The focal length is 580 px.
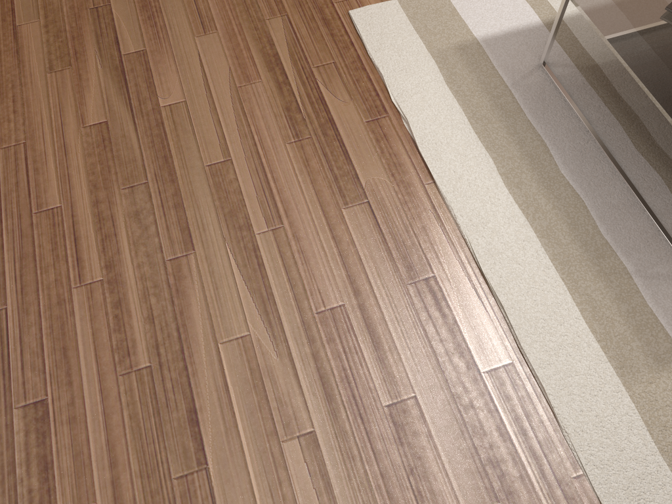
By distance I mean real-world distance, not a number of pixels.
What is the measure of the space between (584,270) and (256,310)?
876mm

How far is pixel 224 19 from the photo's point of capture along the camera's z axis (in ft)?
6.87

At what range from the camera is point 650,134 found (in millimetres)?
1766

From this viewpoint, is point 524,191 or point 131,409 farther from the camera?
point 524,191

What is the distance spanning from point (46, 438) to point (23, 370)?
0.20 meters

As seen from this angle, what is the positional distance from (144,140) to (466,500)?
1375 millimetres

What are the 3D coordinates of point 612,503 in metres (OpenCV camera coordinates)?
(0.61, 0.55, 1.28)

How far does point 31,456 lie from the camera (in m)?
1.37

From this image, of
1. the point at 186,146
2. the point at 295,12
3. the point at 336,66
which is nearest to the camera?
the point at 186,146

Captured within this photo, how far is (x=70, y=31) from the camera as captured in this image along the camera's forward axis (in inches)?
82.1

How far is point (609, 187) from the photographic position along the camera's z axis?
5.52 feet

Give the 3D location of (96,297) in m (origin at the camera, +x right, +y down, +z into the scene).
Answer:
(-0.64, 0.12, 1.56)

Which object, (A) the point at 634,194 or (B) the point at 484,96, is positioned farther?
(B) the point at 484,96

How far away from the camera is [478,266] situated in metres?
1.57

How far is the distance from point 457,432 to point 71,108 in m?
1.55

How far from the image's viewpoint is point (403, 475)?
1.32m

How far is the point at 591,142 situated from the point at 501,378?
81cm

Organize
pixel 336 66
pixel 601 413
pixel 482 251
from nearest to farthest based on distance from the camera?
pixel 601 413
pixel 482 251
pixel 336 66

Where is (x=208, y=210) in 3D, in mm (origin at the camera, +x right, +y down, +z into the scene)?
(-371, -121, 1692)

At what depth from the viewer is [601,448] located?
1331 millimetres

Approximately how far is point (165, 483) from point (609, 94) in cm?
171

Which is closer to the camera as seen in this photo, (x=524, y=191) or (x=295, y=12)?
(x=524, y=191)

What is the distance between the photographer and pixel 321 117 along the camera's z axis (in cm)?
185
